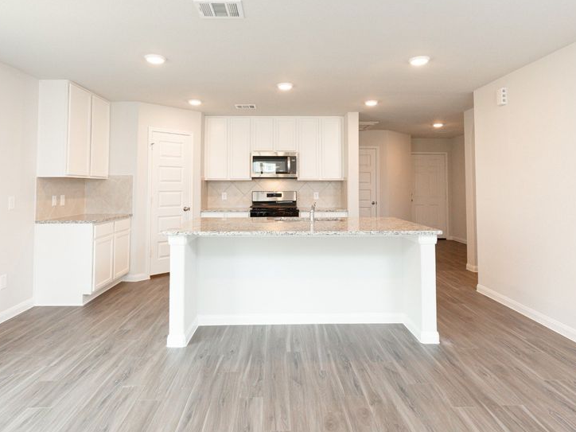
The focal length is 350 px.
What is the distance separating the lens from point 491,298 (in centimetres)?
403

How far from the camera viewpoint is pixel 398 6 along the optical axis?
7.91 ft

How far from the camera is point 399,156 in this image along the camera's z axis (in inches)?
295

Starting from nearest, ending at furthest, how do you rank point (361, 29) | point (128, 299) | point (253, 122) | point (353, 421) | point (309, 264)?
point (353, 421), point (361, 29), point (309, 264), point (128, 299), point (253, 122)

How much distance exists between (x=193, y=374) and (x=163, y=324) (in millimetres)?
1045

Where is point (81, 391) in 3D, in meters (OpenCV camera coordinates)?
(-1.26, 1.07, 2.14)

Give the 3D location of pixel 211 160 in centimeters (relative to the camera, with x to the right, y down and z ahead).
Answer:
(-125, -91, 574)

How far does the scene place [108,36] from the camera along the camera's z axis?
284 centimetres

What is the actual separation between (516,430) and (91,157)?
16.1 feet

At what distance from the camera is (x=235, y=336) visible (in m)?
2.99

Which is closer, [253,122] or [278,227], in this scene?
[278,227]

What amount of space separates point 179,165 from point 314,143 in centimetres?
216

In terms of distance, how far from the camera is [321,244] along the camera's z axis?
3252 mm

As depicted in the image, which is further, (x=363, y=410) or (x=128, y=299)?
(x=128, y=299)

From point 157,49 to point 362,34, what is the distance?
5.77 feet

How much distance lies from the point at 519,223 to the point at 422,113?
2.67 metres

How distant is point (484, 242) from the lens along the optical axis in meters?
4.21

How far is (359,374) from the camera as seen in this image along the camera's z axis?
2354 millimetres

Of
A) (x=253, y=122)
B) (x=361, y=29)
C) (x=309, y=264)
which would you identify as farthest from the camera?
(x=253, y=122)

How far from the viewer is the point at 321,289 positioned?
3298 millimetres

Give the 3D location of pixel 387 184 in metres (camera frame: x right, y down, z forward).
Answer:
(2.04, -0.65, 7.28)

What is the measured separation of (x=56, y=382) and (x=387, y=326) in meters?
2.57

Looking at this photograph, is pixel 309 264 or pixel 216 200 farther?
pixel 216 200
